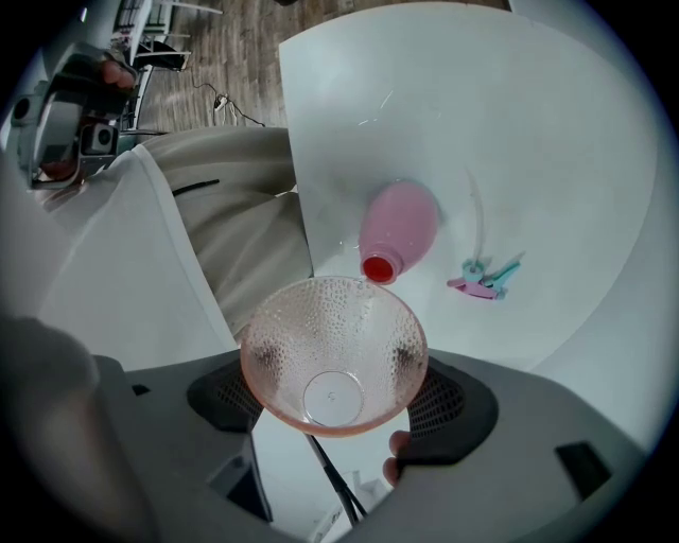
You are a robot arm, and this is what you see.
Operator: Can you tell me whether point (264, 352) or point (422, 311) is closer to the camera?
Robot: Point (264, 352)
Operator: What's the distance to point (323, 157) from the camera position, in mm?
Robot: 213 mm
Operator: What depth does the camera see point (402, 177) at, in mm?
Robot: 183 mm
Operator: Need depth of point (284, 328) from the camera. Use mm.
Robot: 76 mm
Operator: Point (324, 364) — depth, in mm?
Robot: 88 mm
Operator: Let me know the depth of point (469, 147). Use mm.
Robot: 125 mm
Operator: need distance point (469, 147) to point (402, 177)
Use mm.
Robot: 88 mm
